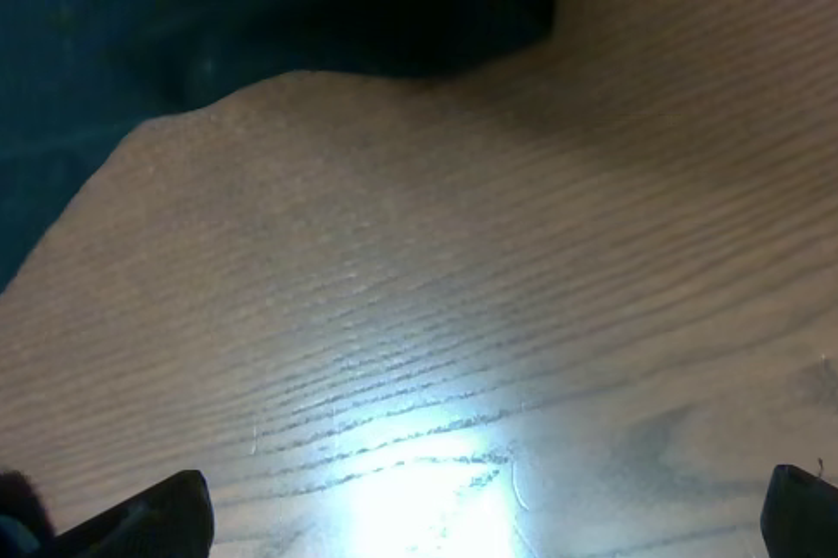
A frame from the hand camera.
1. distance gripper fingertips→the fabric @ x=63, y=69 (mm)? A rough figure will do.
Around 213 mm
